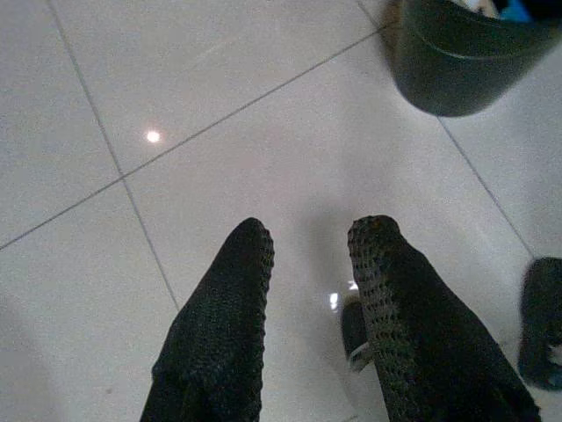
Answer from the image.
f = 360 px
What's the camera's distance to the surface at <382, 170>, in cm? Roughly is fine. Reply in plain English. The z-distance from the camera to the surface at <382, 170> is 64 centimeters.
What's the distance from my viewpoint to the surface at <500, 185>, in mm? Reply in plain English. Relative to the camera, the surface at <500, 185> sits at a depth of 608 millimeters.
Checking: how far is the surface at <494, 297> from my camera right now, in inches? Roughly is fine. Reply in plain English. From where the picture was taken, the surface at <494, 297> is about 23 inches away.
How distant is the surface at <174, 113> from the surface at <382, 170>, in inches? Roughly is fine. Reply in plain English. The straight-line distance between the surface at <382, 170> and the surface at <174, 113> is 17 inches.
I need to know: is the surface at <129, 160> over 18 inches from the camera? Yes.
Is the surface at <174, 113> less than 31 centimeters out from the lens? No.
